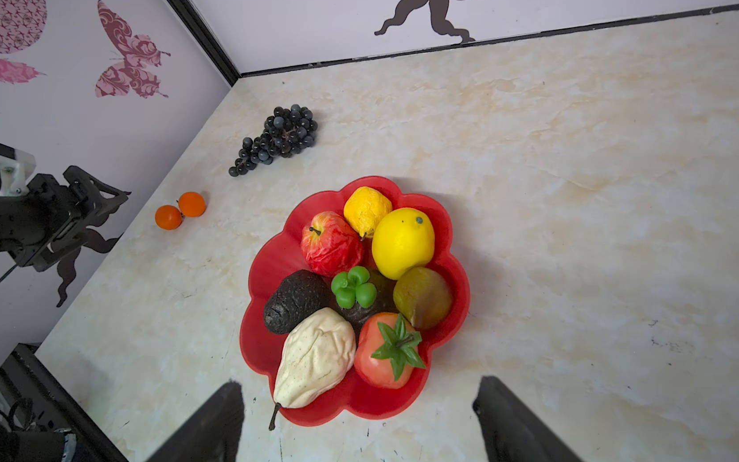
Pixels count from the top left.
1. Is the distance from the camera to the spot at pixel (308, 381) smaller than the distance from the camera to the spot at pixel (63, 285)?
Yes
2. So how far away from us is the spot at pixel (173, 59) in this picture? Reply in plain English.
Measured from the camera, the spot at pixel (173, 59) is 0.698m away.
3. Measured from the camera, is the spot at pixel (492, 297) farther than the spot at pixel (140, 363)?
No
4. From the camera, how far is the spot at pixel (572, 8)? Reply in plain English.
The distance from the camera to the spot at pixel (572, 8) is 0.466m.
5. How far do you reckon the spot at pixel (63, 285) is from the spot at pixel (572, 8)? Reply in plain English.
As the crow flies, the spot at pixel (63, 285) to the spot at pixel (572, 8) is 1.037m.
6. The spot at pixel (421, 179) is how far from the camera? Reply in plain English.
The picture puts the spot at pixel (421, 179) at a depth of 0.413m.
